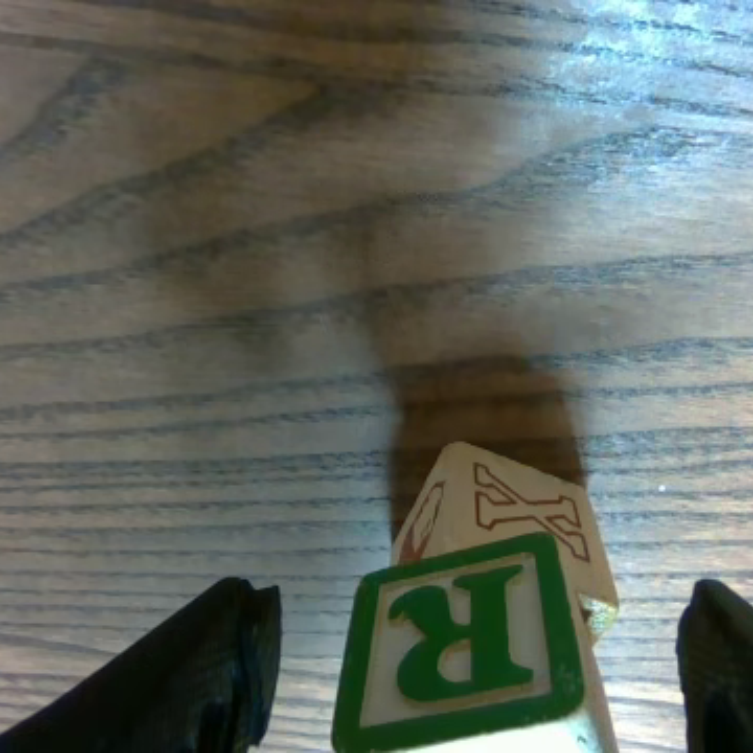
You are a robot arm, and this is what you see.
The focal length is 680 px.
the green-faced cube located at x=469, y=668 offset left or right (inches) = right by 0.1
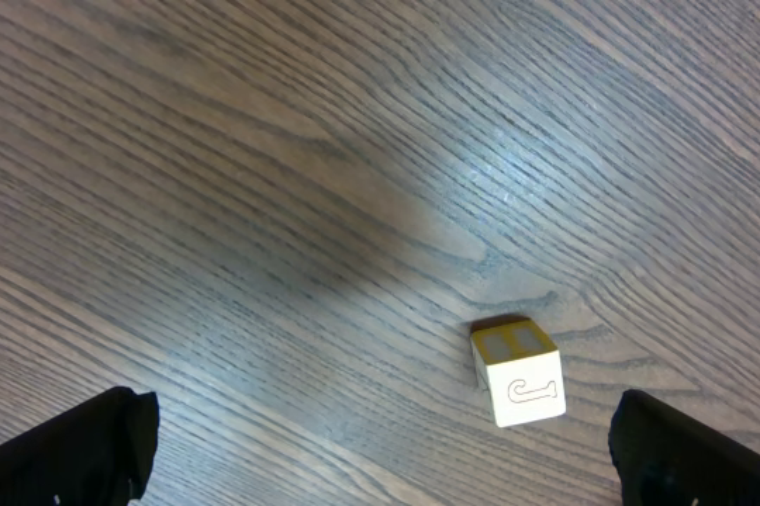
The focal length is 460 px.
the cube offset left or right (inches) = right by 2.4
